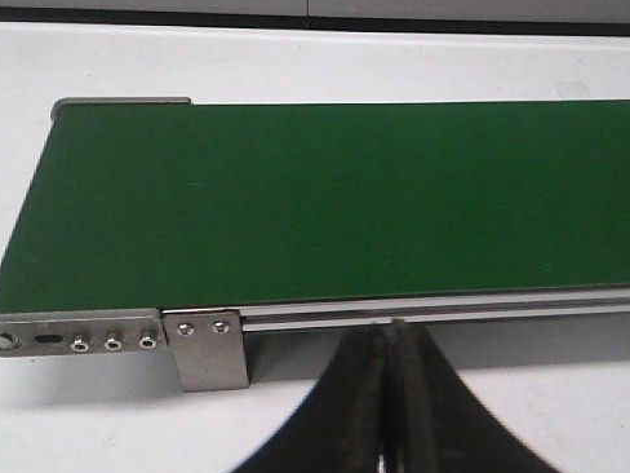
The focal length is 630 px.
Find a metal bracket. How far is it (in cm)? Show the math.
Position in the image: (204, 336)
Edges: (175, 354), (243, 345)
Size in the image = sqrt((243 - 175)**2 + (354 - 345)**2) = 69 px
True size ~ 3.2 cm
Depth = focal length * true size / size in the image = 630 * 3.2 / 69 = 29.2 cm
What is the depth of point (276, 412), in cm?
33.0
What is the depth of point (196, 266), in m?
0.302
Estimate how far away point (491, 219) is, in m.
0.337
